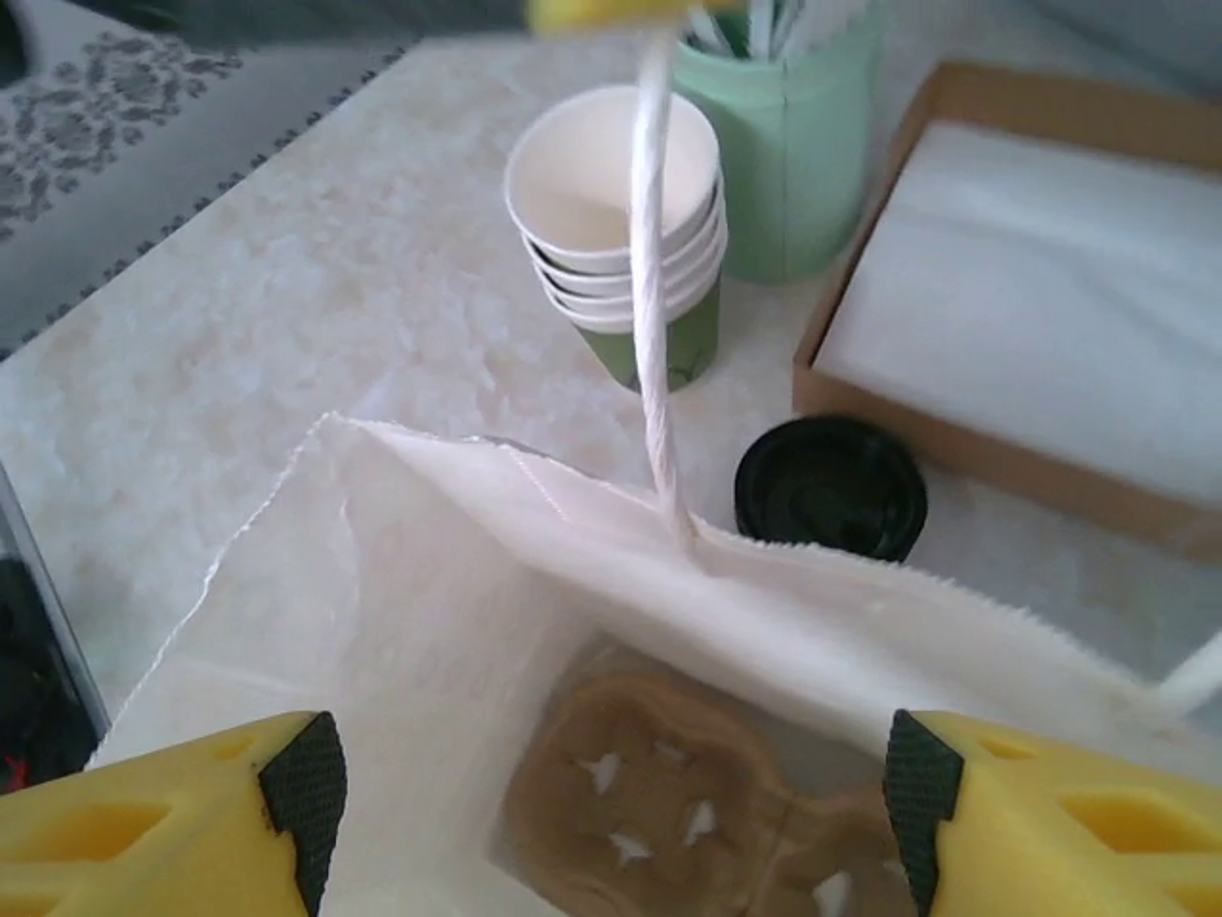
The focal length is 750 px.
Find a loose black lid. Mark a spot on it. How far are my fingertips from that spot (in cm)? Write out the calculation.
Where the fingertips would meet: at (616, 750), depth: about 9.3 cm
Loose black lid: at (835, 488), depth: about 37.4 cm
Forward = object depth - fingertip depth = 37.4 - 9.3 = 28.1 cm
Right of the fingertips: about 11.1 cm
Down from the fingertips: about -2.5 cm
Total distance = sqrt(forward^2 + right^2 + down^2) = sqrt(28.1^2 + 11.1^2 + (-2.5)^2) = 30.3 cm
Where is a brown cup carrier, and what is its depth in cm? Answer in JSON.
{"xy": [707, 791], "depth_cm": 34.1}
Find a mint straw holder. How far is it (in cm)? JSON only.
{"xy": [783, 115], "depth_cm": 32.8}
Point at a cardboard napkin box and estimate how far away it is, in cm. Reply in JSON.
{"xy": [1032, 287], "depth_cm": 39.5}
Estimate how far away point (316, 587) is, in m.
0.157
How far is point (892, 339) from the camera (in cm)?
40.1
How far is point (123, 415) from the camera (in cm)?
51.8
